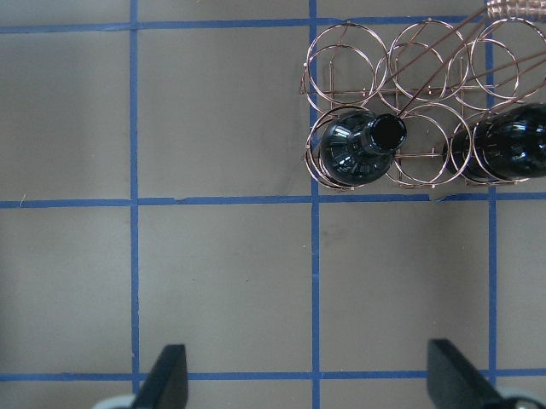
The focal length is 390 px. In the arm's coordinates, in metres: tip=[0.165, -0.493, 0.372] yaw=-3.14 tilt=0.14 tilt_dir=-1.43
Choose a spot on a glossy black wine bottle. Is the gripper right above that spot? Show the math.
Glossy black wine bottle: pixel (361, 141)
Where the gripper would land: (290, 260)
Gap right in the picture ≈ 0.055 m
Gap up in the picture ≈ 0.116 m
Picture right, in the arm's axes = (cos(yaw), sin(yaw)) = (cos(-3.14), sin(-3.14)) = (-1.000, -0.002)
Picture up, in the arm's axes = (-sin(yaw), cos(yaw)) = (0.002, -1.000)
Move = gap right · picture right + gap up · picture up = 0.055 · (-1.000, -0.002) + 0.116 · (0.002, -1.000) = (-0.055, -0.116) m
Target = tip + move = (0.165, -0.493) + (-0.055, -0.116) = (0.110, -0.609) m
Length of the move = √((-0.055)² + (-0.116)²) = 0.128 m
Lined up (within 0.02 m)? 0.128 ≥ 0.02, so no
